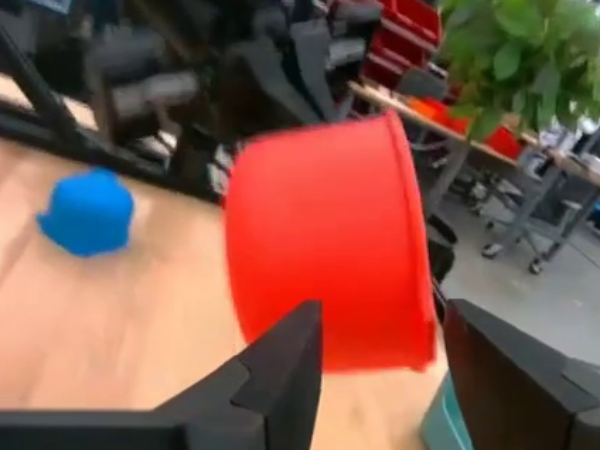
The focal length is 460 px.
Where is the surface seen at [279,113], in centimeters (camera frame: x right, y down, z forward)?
(-1.0, -5.7, 24.0)

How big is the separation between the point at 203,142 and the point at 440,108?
3097 millimetres

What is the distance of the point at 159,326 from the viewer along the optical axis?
402 mm

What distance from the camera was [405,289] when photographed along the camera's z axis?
136mm

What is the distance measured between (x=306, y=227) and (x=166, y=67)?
0.146 metres

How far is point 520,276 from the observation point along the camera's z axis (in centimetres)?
344.1

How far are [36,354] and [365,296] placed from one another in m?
0.290

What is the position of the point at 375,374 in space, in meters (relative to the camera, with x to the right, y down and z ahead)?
(0.079, 0.155, 0.464)

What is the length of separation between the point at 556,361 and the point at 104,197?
0.441 m

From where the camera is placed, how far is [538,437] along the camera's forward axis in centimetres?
6.2

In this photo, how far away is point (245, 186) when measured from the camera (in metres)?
0.158

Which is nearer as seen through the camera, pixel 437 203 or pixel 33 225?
pixel 33 225

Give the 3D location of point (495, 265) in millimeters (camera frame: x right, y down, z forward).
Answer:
(1523, 314, 3428)

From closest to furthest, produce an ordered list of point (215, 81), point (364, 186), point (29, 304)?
point (364, 186) < point (215, 81) < point (29, 304)

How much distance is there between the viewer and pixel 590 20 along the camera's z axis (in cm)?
42.2

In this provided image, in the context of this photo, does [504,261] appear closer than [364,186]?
No

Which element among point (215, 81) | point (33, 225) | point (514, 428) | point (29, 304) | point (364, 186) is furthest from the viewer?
point (33, 225)

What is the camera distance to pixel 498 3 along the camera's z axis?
17.19 inches

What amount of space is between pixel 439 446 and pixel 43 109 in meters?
0.543

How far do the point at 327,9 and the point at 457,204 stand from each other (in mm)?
4402

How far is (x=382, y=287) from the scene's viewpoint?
138 mm

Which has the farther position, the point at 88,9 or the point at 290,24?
the point at 88,9

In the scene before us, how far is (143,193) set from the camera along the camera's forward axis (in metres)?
0.578
